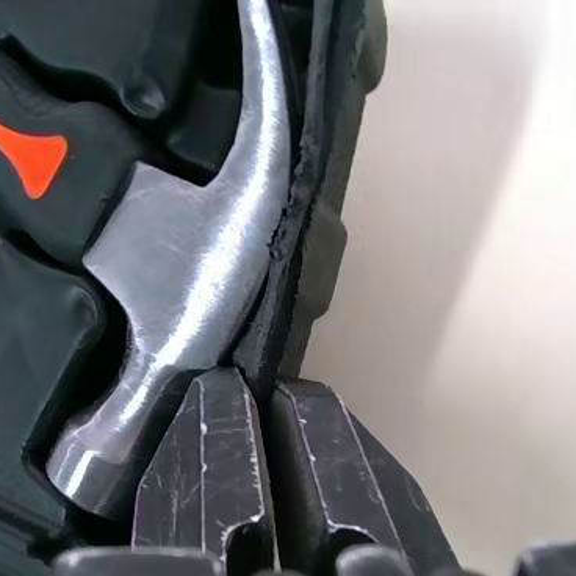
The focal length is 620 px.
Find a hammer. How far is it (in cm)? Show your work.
Location: (188, 266)
Endpoints: (110, 217), (254, 301)
Span in pixels = sqrt((254 - 110)^2 + (301 - 217)^2) = 167 px
Physical span: about 3.1 cm
Distance from the camera = focal length * physical span / span in pixels = 620 * 3.1 / 167 = 11.5 cm
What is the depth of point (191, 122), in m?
0.114
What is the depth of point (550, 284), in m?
0.131
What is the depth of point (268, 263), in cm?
10.6
